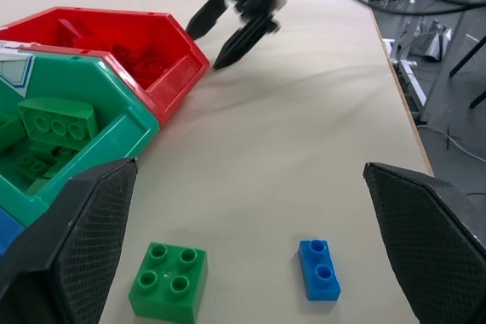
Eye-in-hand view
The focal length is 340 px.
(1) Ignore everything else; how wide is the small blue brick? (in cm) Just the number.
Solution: 1.6
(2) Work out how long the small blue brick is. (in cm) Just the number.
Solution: 3.3
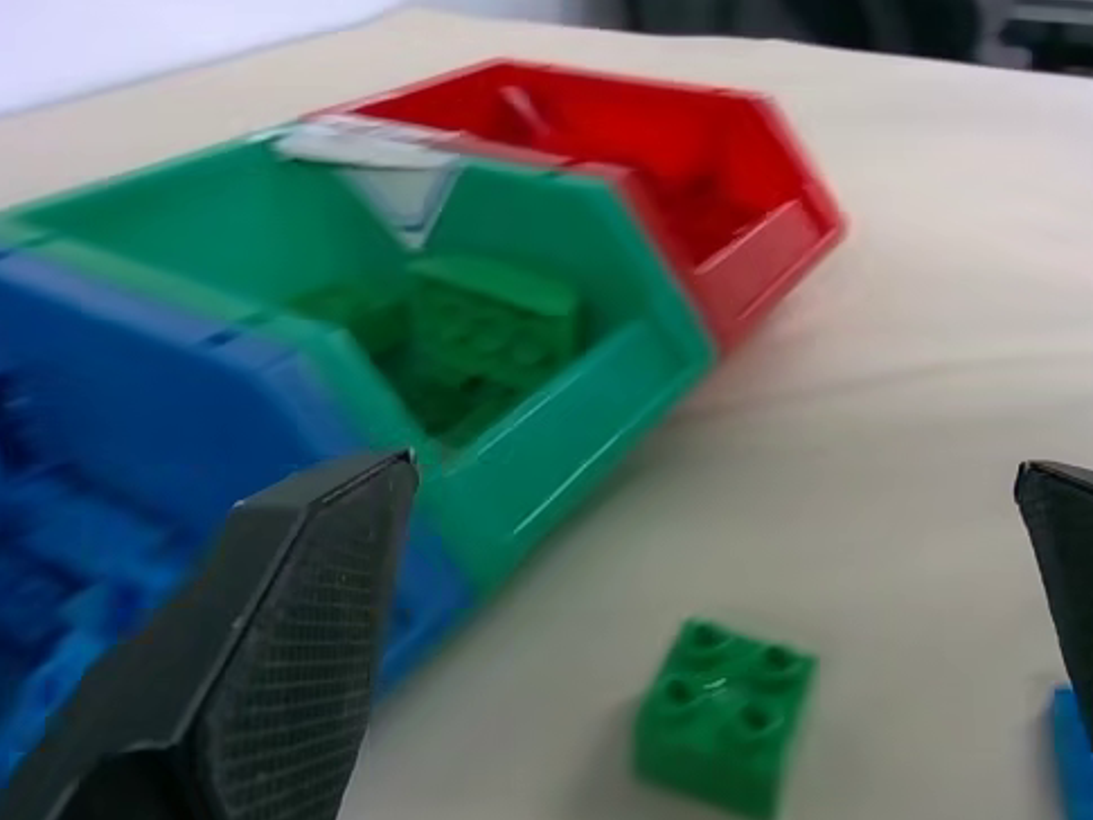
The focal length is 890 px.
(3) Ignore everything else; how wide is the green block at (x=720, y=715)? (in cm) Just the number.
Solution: 3.1
